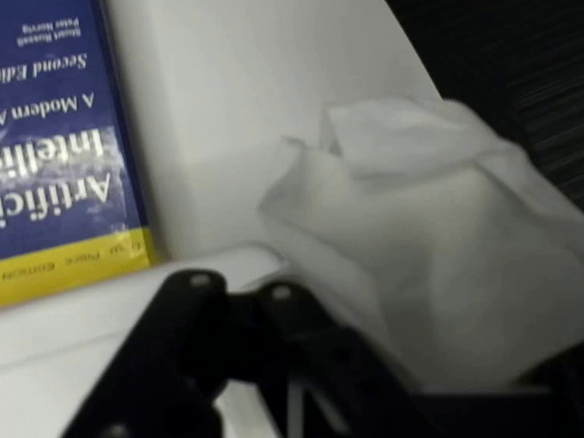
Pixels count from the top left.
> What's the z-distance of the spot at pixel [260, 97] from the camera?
0.384 m.
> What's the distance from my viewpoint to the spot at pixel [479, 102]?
1.243 m.
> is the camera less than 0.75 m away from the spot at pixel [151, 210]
Yep.
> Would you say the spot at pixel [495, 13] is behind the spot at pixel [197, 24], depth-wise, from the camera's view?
Yep.
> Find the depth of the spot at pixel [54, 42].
0.319 m.
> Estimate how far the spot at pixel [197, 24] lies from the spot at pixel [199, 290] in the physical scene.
0.294 m.
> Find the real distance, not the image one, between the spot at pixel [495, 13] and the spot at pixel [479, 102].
0.207 m.
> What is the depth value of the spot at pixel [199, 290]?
0.125 m.
